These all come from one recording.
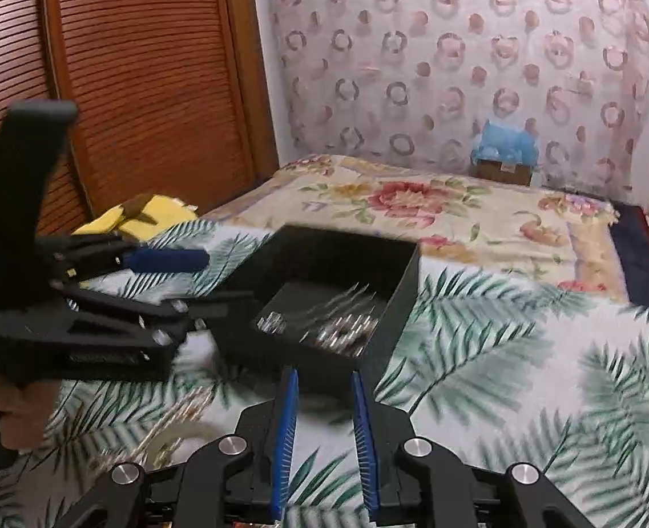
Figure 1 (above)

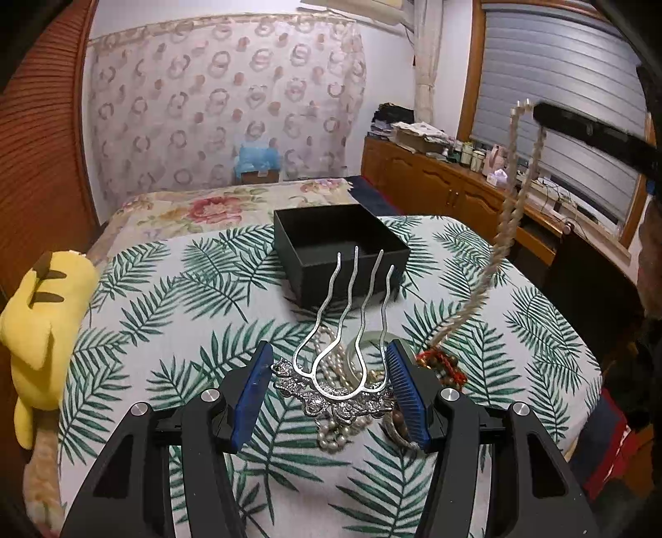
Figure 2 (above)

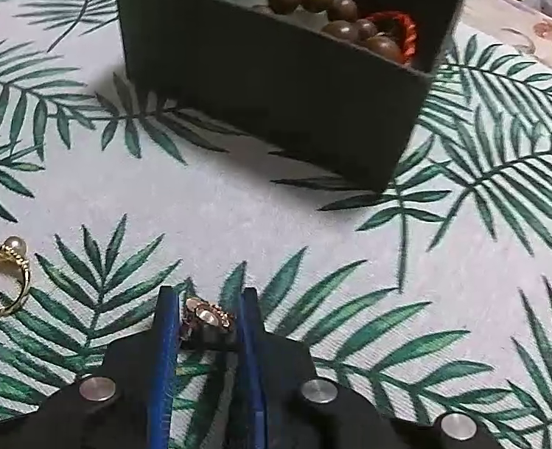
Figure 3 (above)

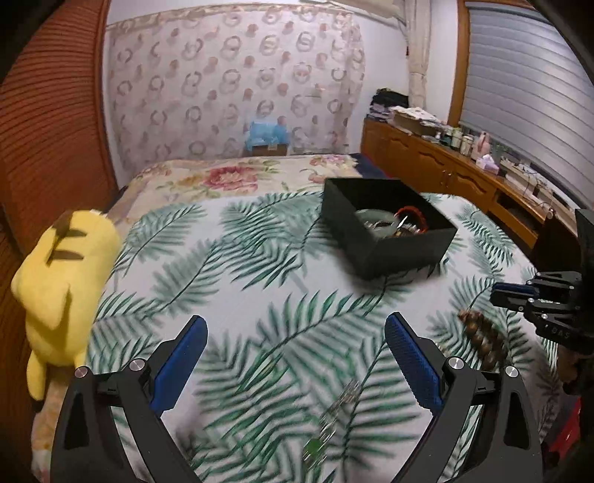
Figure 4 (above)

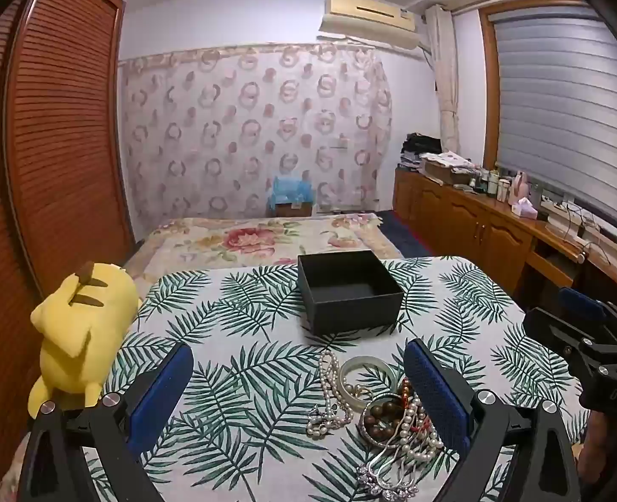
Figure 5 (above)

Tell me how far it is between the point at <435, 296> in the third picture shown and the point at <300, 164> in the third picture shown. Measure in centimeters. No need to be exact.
7

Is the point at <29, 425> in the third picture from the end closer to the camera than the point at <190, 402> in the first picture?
yes

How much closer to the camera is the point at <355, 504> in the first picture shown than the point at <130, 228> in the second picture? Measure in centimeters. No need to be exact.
65

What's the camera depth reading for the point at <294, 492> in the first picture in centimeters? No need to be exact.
17

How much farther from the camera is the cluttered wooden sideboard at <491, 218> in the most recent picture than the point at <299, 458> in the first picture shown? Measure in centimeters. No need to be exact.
108

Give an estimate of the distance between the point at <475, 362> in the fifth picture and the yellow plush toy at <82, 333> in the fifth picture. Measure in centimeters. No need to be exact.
72

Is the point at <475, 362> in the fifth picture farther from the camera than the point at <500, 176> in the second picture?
no

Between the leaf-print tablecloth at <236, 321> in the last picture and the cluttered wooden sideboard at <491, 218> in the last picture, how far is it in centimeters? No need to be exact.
153

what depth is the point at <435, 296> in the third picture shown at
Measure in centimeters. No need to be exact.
15

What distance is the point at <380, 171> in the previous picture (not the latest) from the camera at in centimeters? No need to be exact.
127

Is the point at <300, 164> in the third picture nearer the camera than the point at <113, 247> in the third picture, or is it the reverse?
point at <113, 247> in the third picture

